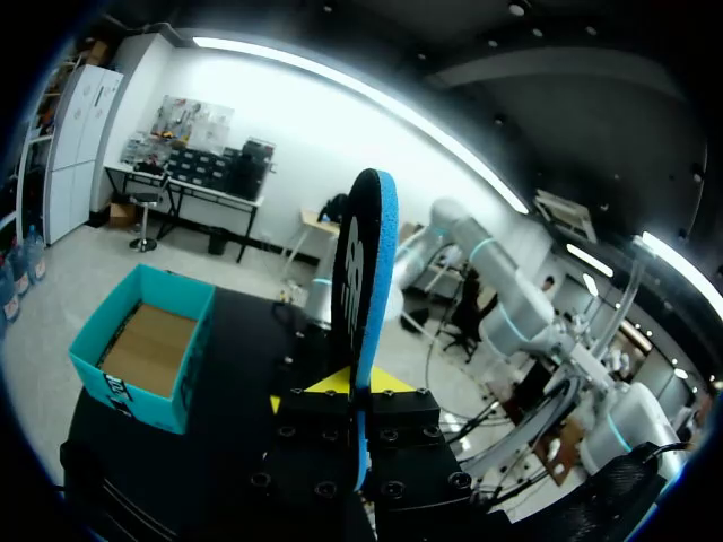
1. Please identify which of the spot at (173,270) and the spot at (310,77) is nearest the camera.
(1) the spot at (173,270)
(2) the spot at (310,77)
1
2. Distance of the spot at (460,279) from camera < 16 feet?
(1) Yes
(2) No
1
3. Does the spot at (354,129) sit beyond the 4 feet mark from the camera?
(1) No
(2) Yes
2
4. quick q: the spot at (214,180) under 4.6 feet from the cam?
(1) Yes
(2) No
2
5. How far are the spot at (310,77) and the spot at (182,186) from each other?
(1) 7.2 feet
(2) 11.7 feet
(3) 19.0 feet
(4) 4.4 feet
1
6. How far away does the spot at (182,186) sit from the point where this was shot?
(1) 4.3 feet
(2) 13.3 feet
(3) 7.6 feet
3
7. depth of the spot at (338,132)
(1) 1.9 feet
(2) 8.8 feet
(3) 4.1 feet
2
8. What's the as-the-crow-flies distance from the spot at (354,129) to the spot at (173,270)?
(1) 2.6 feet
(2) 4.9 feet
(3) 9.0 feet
3
